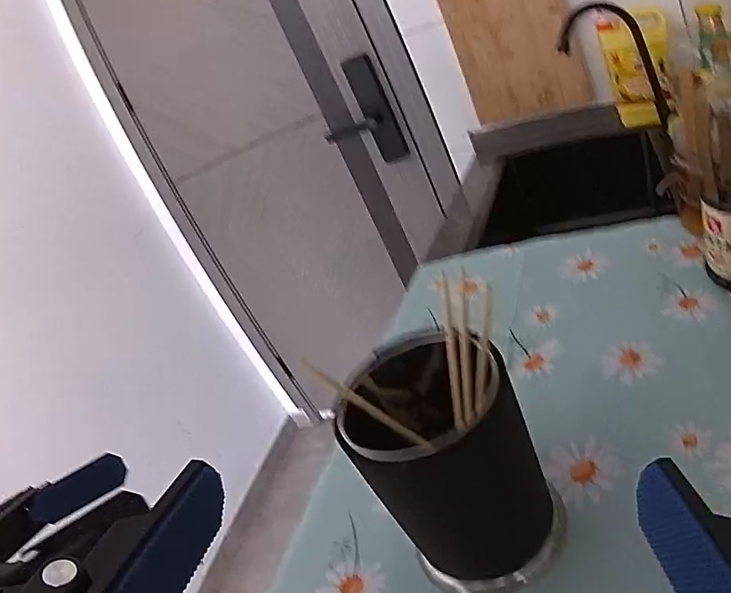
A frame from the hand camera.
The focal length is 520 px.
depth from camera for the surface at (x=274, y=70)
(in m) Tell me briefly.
Approximately 1.2 metres.
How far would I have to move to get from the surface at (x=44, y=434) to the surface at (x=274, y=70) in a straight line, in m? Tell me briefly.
Around 1.1 metres.
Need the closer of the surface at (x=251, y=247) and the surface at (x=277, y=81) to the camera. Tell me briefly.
I'd say the surface at (x=277, y=81).
